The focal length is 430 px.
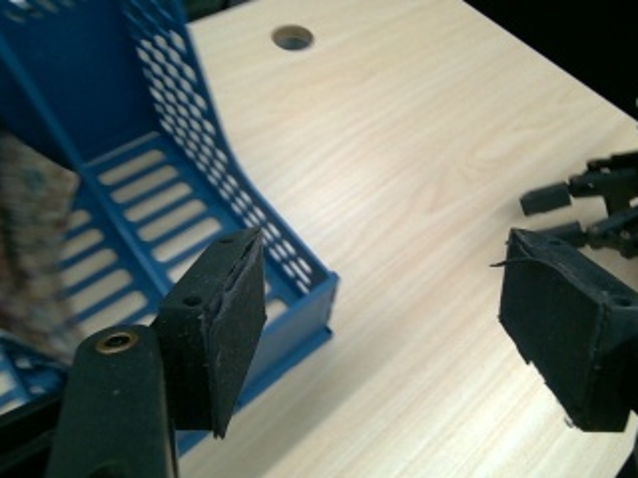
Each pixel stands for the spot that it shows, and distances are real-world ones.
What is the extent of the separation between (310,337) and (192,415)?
244mm

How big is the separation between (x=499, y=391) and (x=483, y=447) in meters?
0.04

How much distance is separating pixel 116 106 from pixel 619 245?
420mm

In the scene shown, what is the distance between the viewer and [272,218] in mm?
289

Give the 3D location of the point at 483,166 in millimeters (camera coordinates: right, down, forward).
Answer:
(169, -75, 434)

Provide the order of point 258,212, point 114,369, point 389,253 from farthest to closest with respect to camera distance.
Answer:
point 389,253, point 258,212, point 114,369

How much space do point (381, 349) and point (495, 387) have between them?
9.1 cm

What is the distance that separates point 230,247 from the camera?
9.4 centimetres

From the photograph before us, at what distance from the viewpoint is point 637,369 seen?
66 millimetres

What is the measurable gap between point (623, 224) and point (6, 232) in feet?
1.49

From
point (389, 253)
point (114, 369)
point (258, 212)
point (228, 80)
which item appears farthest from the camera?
point (228, 80)

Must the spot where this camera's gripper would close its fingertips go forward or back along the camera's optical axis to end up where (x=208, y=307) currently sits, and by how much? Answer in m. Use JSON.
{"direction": "back", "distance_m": 0.039}

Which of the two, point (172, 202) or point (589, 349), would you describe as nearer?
point (589, 349)

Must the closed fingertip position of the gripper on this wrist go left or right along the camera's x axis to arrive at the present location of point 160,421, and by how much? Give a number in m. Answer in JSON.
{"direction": "left", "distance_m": 0.037}

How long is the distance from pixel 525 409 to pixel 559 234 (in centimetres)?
13.7

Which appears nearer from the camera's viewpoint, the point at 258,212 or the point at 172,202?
the point at 258,212

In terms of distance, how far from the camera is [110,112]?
1.255 ft

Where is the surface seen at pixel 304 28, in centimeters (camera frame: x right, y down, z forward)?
(-1.7, -25.7, 53.0)

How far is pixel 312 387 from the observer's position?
0.32 metres

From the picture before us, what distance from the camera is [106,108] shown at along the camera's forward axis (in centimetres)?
37.9

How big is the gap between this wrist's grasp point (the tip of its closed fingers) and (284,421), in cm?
22.9

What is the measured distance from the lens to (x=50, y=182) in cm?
36.6

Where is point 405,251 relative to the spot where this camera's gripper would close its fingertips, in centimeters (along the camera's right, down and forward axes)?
(5.9, 0.4, 26.5)

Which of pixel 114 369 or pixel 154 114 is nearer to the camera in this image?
pixel 114 369

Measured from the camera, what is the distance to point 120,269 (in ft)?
1.16

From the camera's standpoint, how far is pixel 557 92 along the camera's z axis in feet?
1.64

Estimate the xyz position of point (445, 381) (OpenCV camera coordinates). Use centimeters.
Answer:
(9.6, 10.8, 32.1)
